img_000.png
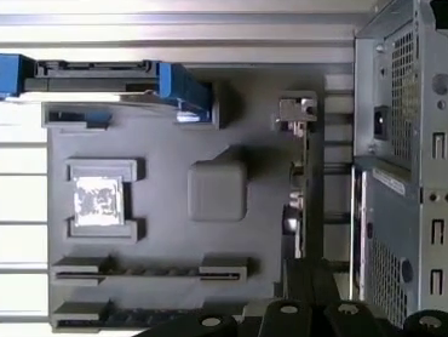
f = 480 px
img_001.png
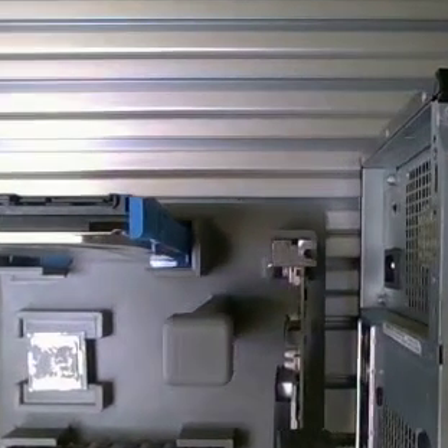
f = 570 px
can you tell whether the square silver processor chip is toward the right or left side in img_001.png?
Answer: Left.
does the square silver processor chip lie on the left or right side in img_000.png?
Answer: Left.
